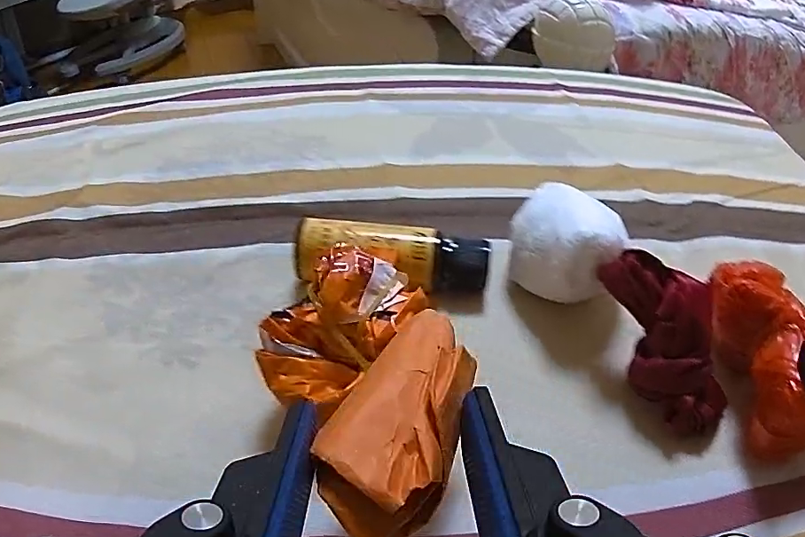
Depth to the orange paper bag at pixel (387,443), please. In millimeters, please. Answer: 104
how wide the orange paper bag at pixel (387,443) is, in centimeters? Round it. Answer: 3
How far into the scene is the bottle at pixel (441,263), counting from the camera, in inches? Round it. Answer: 7
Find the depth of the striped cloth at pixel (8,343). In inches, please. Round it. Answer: 7
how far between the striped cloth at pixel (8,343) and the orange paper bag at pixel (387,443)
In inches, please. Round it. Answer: 7
